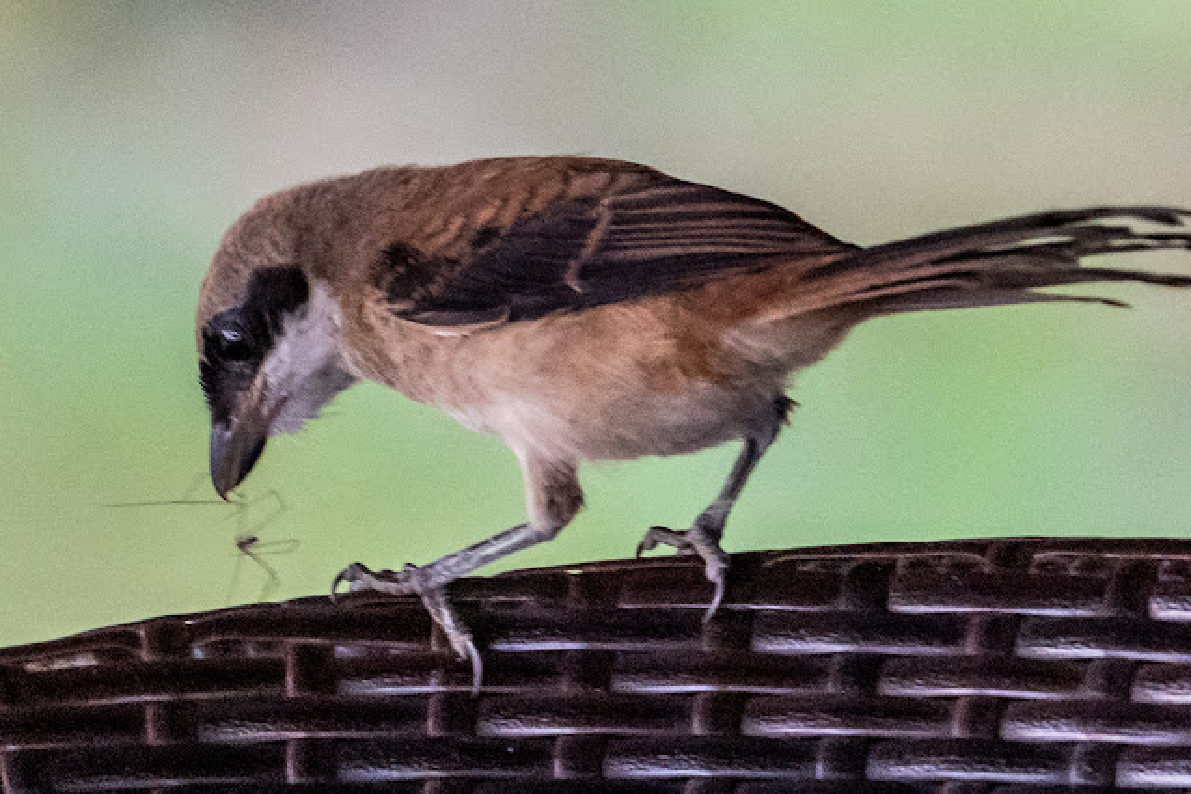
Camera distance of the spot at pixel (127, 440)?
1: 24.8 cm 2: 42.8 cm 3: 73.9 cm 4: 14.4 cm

1

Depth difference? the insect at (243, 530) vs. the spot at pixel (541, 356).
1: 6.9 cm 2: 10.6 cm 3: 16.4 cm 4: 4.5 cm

4

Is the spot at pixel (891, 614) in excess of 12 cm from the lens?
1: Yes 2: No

1

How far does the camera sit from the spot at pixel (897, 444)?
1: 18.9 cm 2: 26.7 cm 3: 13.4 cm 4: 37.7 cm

2

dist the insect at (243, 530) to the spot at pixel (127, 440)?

1.9 cm

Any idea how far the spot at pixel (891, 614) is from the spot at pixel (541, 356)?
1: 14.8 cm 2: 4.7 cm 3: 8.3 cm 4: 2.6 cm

2

